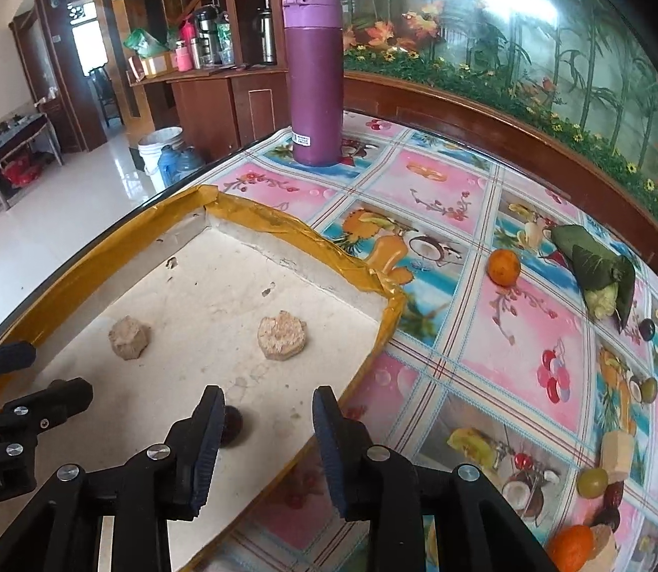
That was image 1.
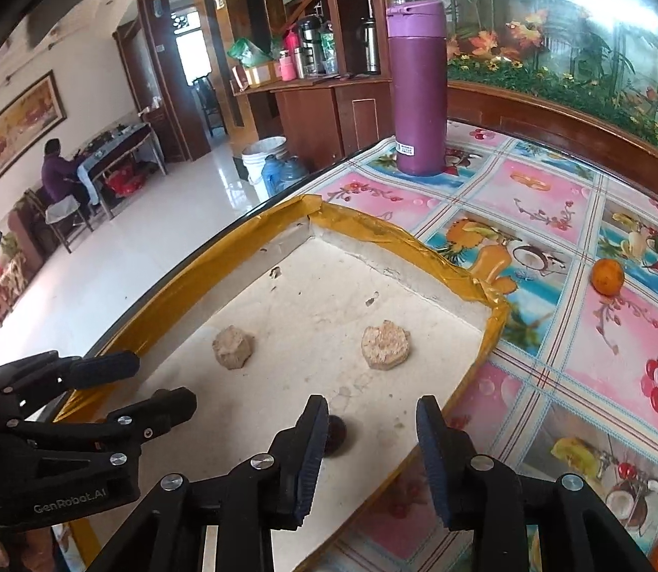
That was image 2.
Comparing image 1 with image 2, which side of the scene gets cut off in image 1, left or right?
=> Left
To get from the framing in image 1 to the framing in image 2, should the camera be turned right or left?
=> Left
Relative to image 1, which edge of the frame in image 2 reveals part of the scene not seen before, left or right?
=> Left
